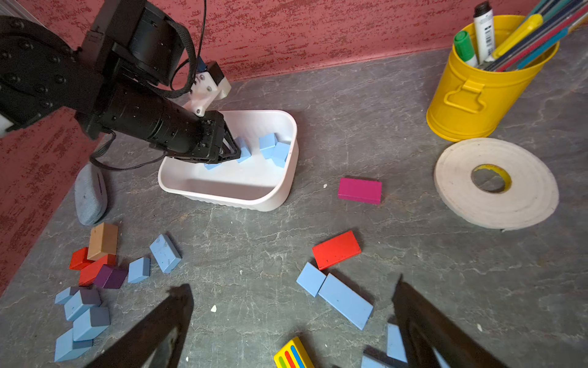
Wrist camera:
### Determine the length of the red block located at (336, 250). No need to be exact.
6 cm.

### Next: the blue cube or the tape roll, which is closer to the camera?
The tape roll.

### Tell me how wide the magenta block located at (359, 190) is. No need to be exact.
3 cm.

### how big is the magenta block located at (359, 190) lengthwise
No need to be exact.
6 cm.

